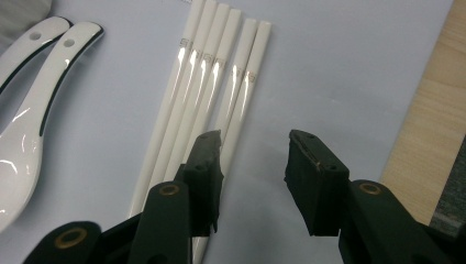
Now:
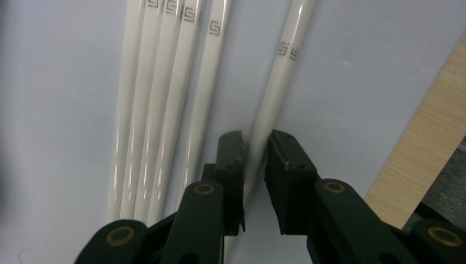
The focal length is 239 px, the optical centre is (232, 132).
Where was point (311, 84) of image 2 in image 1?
[307, 115]
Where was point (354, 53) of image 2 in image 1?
[339, 93]
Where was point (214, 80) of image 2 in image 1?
[232, 107]
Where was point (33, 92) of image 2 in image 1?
[92, 112]
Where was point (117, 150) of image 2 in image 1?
[146, 159]
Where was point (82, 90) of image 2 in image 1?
[129, 112]
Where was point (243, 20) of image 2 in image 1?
[255, 68]
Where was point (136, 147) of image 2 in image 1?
[163, 158]
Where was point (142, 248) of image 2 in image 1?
on the gripper
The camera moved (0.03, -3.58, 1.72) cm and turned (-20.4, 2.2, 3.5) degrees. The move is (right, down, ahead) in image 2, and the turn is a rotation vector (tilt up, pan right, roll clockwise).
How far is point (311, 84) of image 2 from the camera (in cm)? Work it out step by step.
Match in image 1: (307, 115)
Lens distortion: small
With the camera's turn undone = (307, 115) rotated by (20.4, -2.2, -3.5) degrees = (300, 19)
Disparity in y = 19 - 84 = -65 px
Pixels from centre = 19 - 132 = -113 px
Depth = (focal length · move down - pixels from centre · move ahead) / disparity = (239 · (-3.58) - (-113) · 1.72) / (-65) = (-855.62 - (-194.36)) / (-65) = -661.26 / (-65) = 10.2 cm
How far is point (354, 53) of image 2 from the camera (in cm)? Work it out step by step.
Match in image 1: (339, 93)
Lens distortion: small
With the camera's turn undone = (339, 93) rotated by (20.4, -2.2, -3.5) degrees = (336, -10)
Disparity in y = -10 - 53 = -63 px
Pixels from centre = -10 - 132 = -142 px
Depth = (focal length · move down - pixels from centre · move ahead) / disparity = (239 · (-3.58) - (-142) · 1.72) / (-63) = (-855.62 - (-244.24)) / (-63) = -611.38 / (-63) = 9.7 cm
